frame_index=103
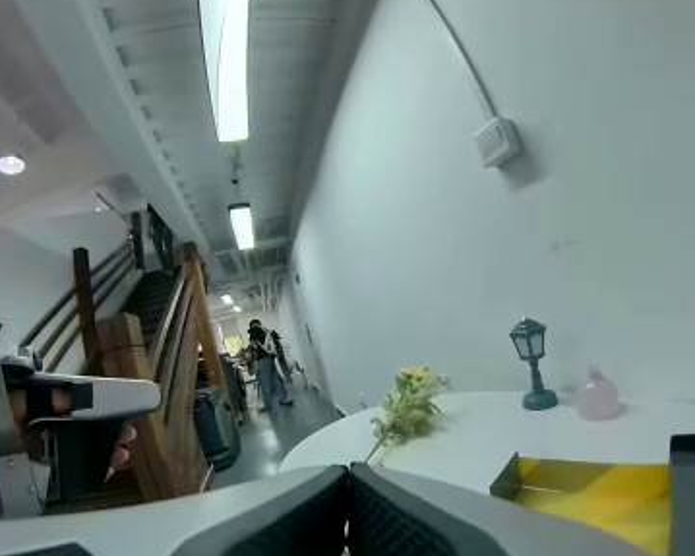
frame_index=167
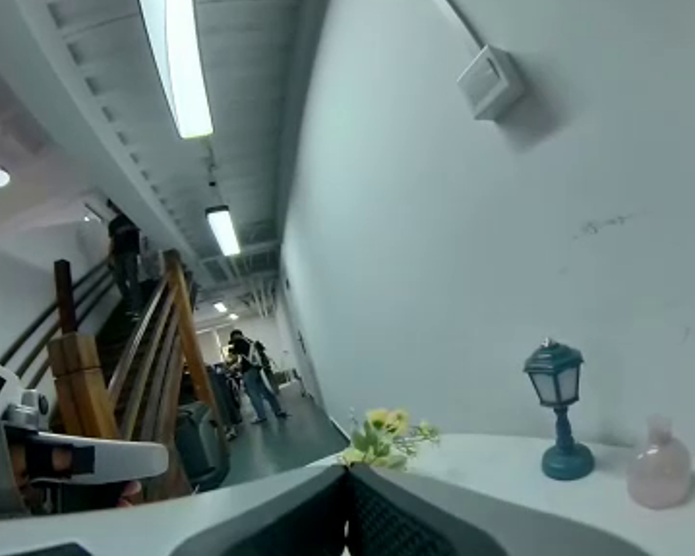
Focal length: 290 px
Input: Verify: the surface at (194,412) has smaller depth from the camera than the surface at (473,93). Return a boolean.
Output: false
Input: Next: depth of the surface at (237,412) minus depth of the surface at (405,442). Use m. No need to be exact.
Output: 3.1
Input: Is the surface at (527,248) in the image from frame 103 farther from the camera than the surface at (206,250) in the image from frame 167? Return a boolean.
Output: false
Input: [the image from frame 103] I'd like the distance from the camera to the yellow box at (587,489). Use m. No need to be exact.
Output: 0.2
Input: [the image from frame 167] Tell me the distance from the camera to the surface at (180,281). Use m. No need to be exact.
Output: 2.9
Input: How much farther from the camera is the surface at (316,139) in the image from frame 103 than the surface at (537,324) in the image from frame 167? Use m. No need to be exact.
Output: 1.6
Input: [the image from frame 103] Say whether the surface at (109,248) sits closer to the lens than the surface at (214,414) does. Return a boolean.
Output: false
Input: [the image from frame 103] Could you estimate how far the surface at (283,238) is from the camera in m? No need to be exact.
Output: 4.0
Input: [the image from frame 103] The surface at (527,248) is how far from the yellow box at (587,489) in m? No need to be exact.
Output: 0.5
